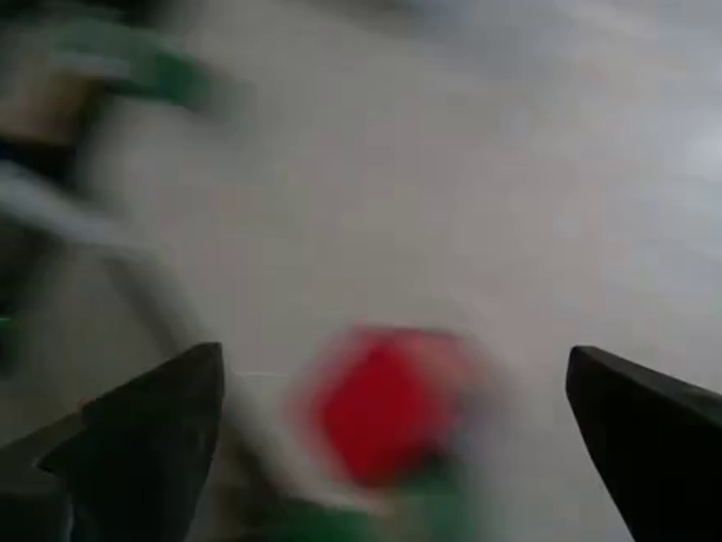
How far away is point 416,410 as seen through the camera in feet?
0.731

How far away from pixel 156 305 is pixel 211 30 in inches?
9.54

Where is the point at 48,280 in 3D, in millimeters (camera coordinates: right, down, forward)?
(-347, 11, 584)

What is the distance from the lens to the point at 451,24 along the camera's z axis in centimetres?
32.2

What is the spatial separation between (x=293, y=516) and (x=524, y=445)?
15.5 centimetres

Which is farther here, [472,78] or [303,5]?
[303,5]

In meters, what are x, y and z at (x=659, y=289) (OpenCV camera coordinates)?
(0.136, 0.008, 0.246)

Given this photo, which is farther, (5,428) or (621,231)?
(5,428)

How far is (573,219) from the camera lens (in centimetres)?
27.1

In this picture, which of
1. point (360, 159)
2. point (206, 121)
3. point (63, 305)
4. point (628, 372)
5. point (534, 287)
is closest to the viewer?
point (628, 372)

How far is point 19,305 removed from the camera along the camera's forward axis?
0.620m

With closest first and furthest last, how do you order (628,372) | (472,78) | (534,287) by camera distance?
(628,372) → (534,287) → (472,78)

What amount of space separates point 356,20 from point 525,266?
207mm

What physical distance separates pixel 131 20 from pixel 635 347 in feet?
1.706

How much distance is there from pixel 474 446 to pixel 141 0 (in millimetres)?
493

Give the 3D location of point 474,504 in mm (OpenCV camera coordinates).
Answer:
(60, 125, 285)

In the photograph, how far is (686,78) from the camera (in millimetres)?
249

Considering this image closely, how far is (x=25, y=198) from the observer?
1.617ft

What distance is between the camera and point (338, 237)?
0.355 meters

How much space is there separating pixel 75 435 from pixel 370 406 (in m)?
0.177

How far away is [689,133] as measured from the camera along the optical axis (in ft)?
0.807

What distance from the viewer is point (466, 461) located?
290mm

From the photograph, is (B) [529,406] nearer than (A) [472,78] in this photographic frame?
Yes
